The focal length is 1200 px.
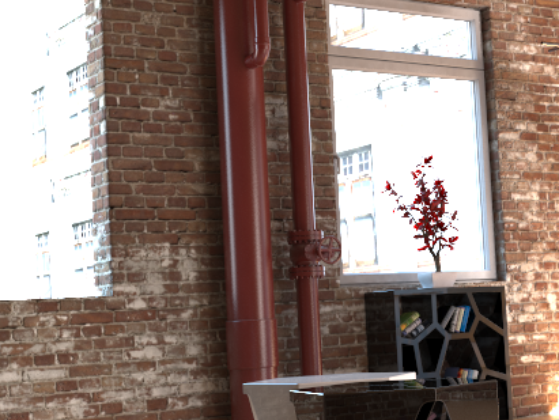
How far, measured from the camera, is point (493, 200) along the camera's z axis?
7.77m

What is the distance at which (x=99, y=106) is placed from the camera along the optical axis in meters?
6.42

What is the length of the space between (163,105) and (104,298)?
3.59 feet

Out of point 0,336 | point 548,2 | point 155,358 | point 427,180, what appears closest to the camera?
point 0,336

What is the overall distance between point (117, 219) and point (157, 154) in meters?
0.42

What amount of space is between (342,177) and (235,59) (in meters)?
1.13

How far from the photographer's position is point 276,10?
696 centimetres

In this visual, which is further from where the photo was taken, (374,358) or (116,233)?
(374,358)

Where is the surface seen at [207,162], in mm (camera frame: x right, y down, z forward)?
(-390, -260, 6624)

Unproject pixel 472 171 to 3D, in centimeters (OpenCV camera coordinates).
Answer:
(126, -25, 772)

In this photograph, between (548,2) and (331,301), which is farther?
(548,2)

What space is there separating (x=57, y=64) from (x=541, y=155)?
30.0 metres

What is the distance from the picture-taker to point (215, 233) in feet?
21.7

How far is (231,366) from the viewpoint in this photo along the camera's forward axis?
6.34 m

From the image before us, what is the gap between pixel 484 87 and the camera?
7.82m

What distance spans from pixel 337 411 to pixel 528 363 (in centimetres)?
466

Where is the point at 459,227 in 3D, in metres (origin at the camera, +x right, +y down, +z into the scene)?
(1.15, 0.11, 7.61)

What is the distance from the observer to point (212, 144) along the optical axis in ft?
21.8

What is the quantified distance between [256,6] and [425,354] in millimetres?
2279

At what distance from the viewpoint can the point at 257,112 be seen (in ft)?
21.2

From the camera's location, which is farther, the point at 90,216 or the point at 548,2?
the point at 90,216

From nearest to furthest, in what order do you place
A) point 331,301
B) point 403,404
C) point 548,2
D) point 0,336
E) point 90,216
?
point 403,404
point 0,336
point 331,301
point 548,2
point 90,216

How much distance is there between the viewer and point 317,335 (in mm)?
6578
